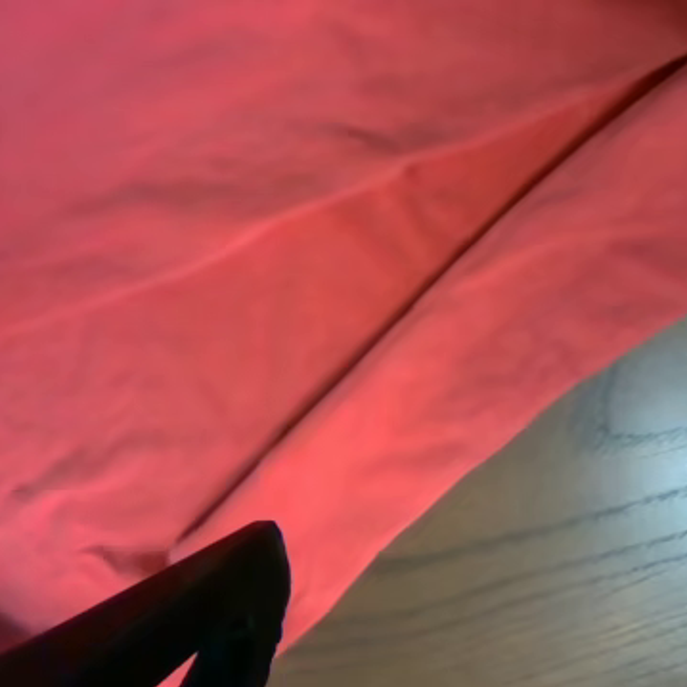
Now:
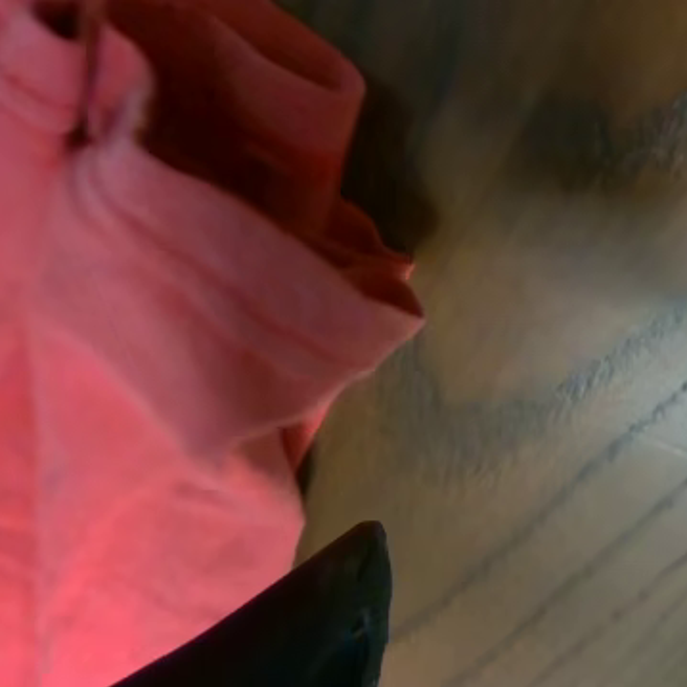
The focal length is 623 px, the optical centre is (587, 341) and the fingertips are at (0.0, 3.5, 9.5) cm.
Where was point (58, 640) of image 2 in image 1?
[429, 317]
